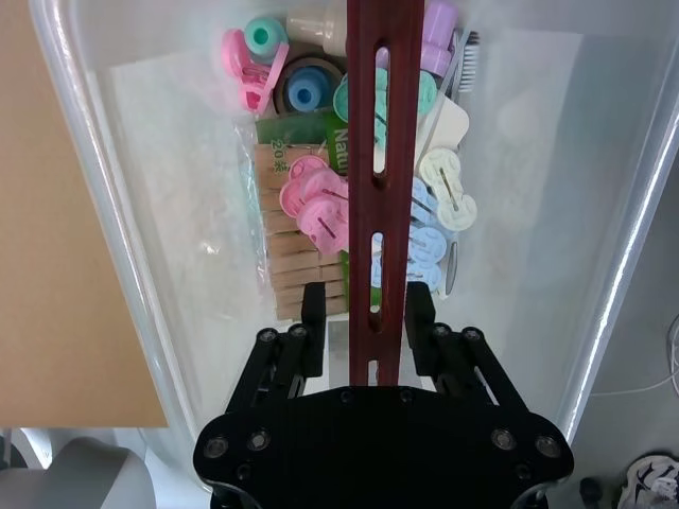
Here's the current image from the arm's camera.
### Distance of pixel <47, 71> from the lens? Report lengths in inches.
That's 11.8 inches.

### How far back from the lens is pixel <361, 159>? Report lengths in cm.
I'd say 14.0 centimetres.

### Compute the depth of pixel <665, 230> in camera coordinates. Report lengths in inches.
About 35.4 inches from the camera.

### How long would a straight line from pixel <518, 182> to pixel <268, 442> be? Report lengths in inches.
10.3 inches

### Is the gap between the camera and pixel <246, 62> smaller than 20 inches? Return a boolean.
True

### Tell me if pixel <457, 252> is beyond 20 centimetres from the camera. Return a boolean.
True

